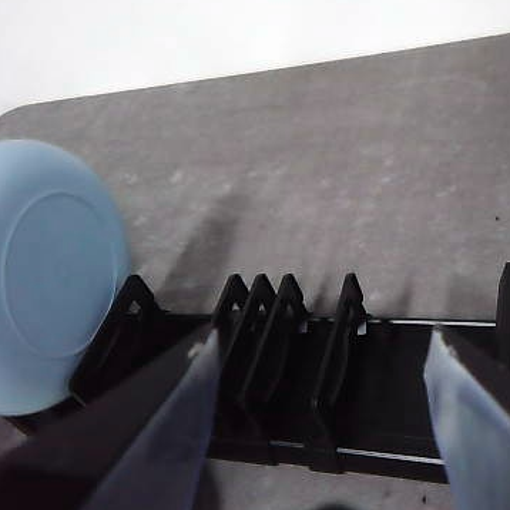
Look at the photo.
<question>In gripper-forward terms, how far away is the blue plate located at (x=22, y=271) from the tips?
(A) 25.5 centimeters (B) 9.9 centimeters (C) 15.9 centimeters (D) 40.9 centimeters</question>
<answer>A</answer>
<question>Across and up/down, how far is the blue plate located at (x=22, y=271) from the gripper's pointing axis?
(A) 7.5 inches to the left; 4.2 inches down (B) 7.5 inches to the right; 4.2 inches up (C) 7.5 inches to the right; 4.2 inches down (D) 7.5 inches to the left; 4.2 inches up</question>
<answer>A</answer>
